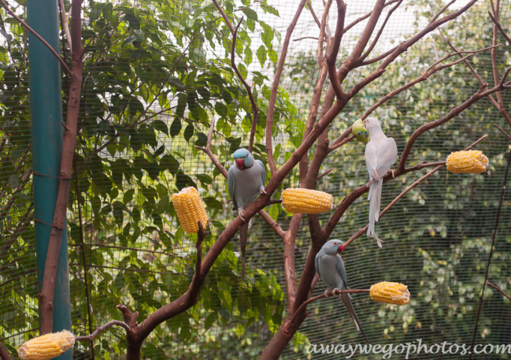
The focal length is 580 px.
Input: What's farther from the viewpoint: the yellow corn cob located at (306, 201) or the blue-grey parrot located at (245, 189)?
Output: the blue-grey parrot
Input: How much length does the white parrot located at (378, 168) have?
Output: approx. 0.33 m
Input: gripper aperture needed for the yellow corn cob located at (306, 201)?
Output: approx. 0.06 m
Input: what is distance of the white parrot located at (378, 168) to the camera
Output: approx. 1.53 m
Input: Can I get the width of the blue-grey parrot located at (245, 189)?
Output: approx. 0.11 m
